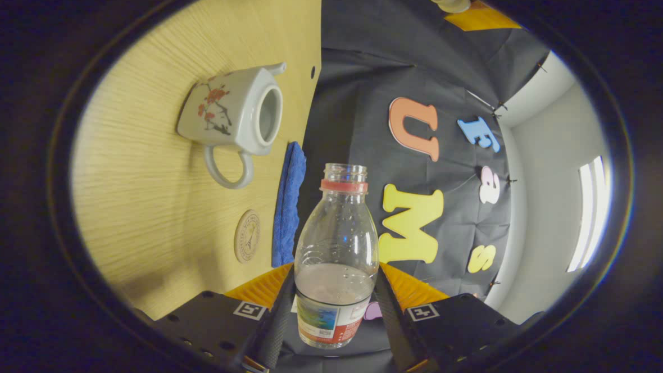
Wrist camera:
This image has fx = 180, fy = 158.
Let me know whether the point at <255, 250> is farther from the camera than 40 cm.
Nope.

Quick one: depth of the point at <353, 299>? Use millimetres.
100 mm.

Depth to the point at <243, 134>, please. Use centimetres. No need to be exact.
10 cm.

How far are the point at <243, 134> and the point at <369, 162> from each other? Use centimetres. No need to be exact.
66 cm.

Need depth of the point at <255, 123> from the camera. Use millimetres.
106 mm.

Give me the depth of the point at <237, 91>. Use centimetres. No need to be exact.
9 cm.

